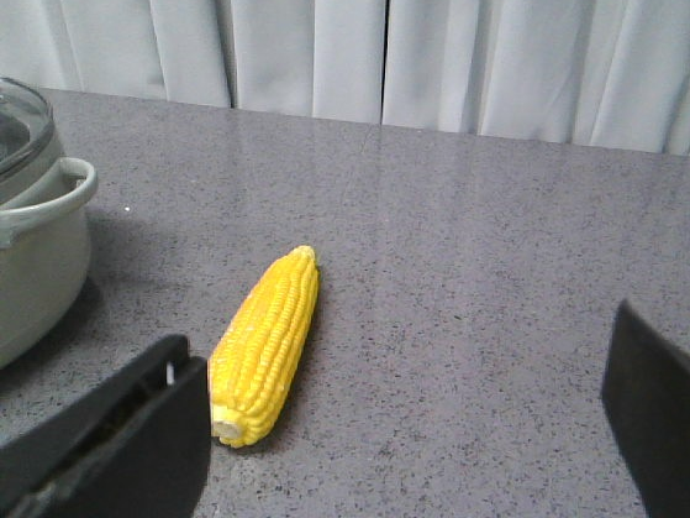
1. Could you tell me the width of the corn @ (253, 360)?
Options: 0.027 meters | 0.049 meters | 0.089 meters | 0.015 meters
0.049 meters
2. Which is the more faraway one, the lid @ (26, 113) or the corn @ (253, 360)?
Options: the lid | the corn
the lid
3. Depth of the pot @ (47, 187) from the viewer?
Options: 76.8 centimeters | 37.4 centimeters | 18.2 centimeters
37.4 centimeters
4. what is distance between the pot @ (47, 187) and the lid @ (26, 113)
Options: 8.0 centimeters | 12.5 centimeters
8.0 centimeters
